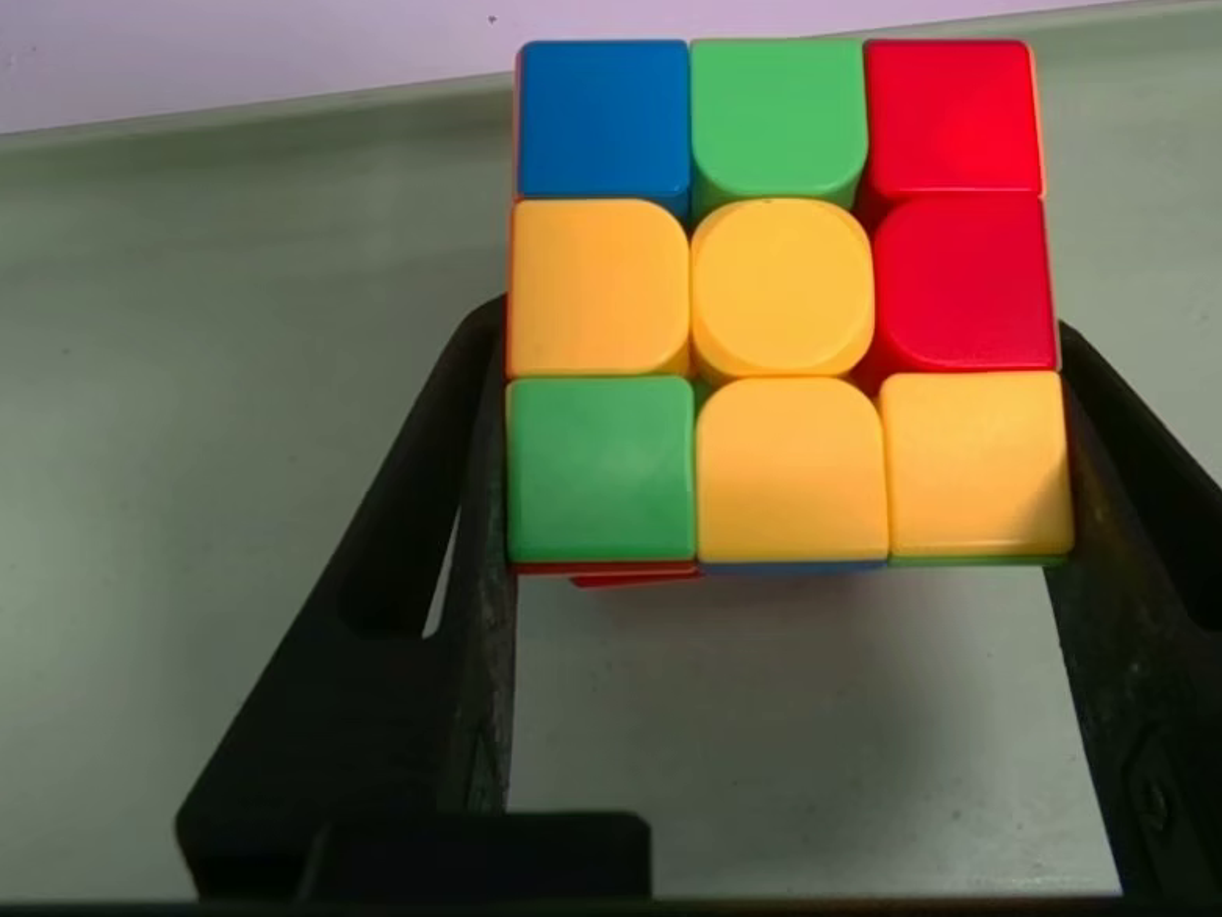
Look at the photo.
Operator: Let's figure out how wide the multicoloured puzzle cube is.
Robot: roughly 5.6 cm
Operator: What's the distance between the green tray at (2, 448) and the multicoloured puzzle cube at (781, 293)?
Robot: 13.0 cm or so.
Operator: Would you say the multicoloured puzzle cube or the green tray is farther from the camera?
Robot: Probably the green tray.
